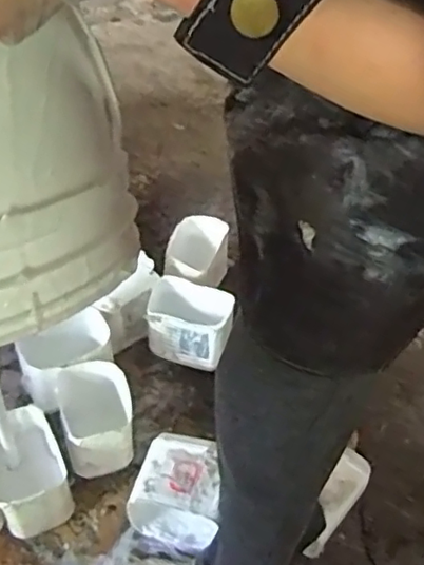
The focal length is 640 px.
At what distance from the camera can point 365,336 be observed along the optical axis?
0.54 metres

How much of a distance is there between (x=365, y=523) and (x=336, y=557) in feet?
0.26

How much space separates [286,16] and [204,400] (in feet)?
3.37

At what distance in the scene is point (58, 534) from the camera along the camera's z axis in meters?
1.00

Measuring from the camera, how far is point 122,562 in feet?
3.19

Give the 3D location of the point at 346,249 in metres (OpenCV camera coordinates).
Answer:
(0.101, -0.024, 0.480)

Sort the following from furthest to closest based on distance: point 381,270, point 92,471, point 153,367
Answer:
1. point 153,367
2. point 92,471
3. point 381,270

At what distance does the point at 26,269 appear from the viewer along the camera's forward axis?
0.44 m

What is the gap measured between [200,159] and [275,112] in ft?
3.44

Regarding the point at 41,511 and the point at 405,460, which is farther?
the point at 405,460

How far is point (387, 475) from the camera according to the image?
43.65 inches

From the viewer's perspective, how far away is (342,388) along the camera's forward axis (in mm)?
629

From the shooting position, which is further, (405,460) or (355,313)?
(405,460)

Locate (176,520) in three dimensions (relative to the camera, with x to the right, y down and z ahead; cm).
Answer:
(-5.6, 38.3, 101.6)

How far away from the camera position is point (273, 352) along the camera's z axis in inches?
21.85

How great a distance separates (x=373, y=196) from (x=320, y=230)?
0.183ft

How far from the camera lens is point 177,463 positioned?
38.80 inches

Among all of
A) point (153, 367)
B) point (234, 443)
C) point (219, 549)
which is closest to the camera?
point (234, 443)

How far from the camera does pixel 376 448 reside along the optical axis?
1134 mm

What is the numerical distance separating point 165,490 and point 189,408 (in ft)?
0.76

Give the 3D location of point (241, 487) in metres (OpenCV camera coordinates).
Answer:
(0.032, 0.223, 0.684)

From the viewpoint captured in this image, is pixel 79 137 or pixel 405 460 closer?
pixel 79 137

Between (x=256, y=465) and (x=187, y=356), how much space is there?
56.6 centimetres
